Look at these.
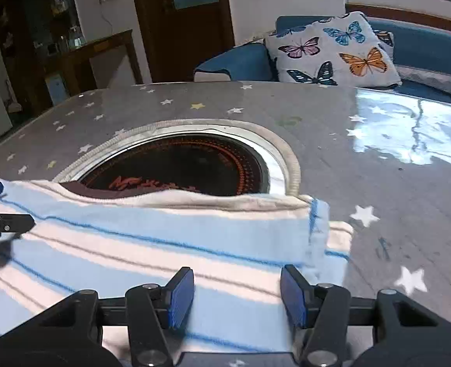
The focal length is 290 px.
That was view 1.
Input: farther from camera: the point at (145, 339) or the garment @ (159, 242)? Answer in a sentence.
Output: Between the point at (145, 339) and the garment @ (159, 242), the one lying at greater depth is the garment @ (159, 242).
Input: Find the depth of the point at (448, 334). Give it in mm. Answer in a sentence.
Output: The camera is separated from the point at (448, 334) by 49 mm.
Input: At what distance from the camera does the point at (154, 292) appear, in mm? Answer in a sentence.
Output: The distance from the camera to the point at (154, 292) comes out to 98 mm.
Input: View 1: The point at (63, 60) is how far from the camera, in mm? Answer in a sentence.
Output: The scene depth at the point at (63, 60) is 1761 mm.
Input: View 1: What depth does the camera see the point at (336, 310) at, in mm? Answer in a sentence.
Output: Measured from the camera, the point at (336, 310) is 75 mm away.
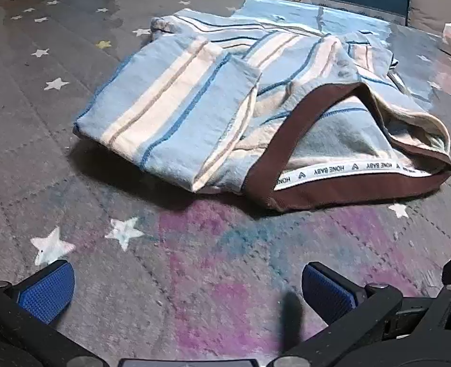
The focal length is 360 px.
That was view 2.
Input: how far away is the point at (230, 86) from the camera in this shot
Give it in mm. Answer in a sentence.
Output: From the lens, the point at (230, 86) is about 261 mm away.
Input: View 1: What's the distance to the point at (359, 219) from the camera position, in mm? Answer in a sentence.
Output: The point at (359, 219) lies at roughly 208 mm from the camera.
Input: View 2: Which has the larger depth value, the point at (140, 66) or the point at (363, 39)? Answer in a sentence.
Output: Comparing the point at (140, 66) with the point at (363, 39), the object at greater depth is the point at (363, 39).
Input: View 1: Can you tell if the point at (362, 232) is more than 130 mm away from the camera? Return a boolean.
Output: True
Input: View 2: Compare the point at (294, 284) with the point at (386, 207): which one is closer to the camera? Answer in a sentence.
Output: Between the point at (294, 284) and the point at (386, 207), the one that comes first in depth is the point at (294, 284).
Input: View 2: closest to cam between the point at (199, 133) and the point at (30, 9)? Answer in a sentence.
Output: Of the point at (199, 133) and the point at (30, 9), the camera is closer to the point at (199, 133).
